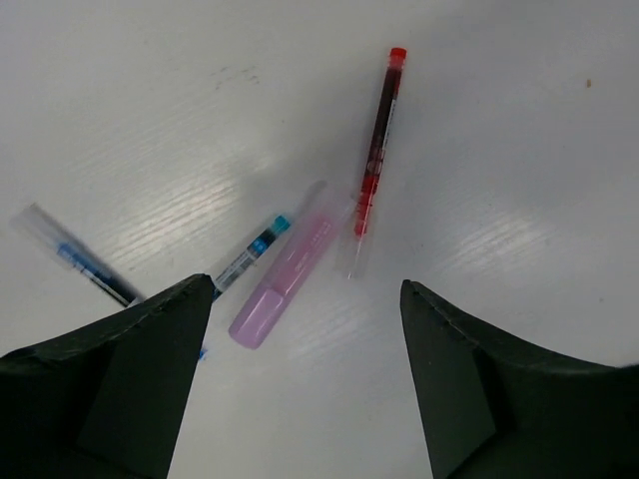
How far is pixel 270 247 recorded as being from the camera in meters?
0.251

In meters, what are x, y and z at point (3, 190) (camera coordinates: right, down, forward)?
(-0.189, -0.032, 0.232)

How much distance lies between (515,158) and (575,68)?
6.3 cm

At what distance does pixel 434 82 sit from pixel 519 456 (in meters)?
0.219

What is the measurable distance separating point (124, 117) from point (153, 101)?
0.064 feet

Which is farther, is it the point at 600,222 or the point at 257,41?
the point at 600,222

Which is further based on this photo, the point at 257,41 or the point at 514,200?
the point at 514,200

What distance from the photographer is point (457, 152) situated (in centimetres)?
24.6

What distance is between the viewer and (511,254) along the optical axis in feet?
0.868

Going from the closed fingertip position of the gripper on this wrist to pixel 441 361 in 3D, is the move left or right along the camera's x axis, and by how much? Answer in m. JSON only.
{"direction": "right", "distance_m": 0.037}

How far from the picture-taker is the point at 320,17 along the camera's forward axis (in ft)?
0.733

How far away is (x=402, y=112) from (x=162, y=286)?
7.36 inches

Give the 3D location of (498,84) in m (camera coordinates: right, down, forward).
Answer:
(0.110, -0.097, 0.238)

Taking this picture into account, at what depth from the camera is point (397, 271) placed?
0.856ft

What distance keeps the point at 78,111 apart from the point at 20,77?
34 mm

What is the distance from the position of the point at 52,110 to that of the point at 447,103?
0.233 m

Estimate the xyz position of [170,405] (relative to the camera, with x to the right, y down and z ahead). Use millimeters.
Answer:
(-43, 46, 111)

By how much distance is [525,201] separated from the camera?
25.7 centimetres

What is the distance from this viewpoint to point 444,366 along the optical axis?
0.316 feet

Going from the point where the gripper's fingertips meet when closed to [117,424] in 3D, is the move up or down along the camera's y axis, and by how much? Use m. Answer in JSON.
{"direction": "down", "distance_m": 0.022}

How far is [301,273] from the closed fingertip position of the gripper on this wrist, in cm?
10.5

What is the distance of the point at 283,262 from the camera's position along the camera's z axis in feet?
0.825

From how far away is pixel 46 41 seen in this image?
8.51 inches

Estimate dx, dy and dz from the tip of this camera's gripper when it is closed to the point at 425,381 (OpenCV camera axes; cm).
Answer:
(3.7, 2.4, -3.6)
